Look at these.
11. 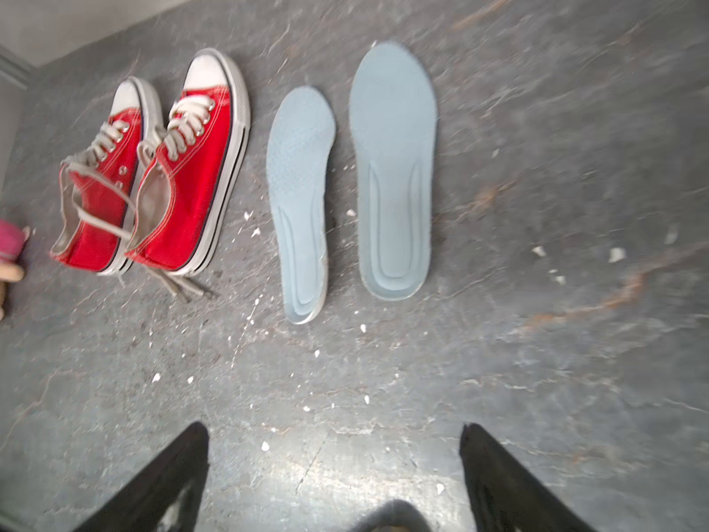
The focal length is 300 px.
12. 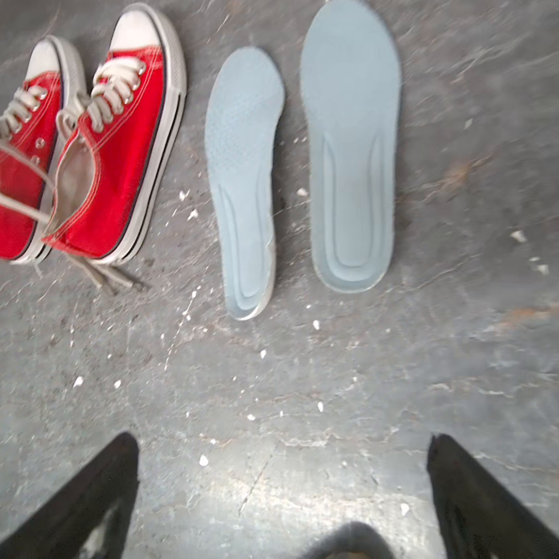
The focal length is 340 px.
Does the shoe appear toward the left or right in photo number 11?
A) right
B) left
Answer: B
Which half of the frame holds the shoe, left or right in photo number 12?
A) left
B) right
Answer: A
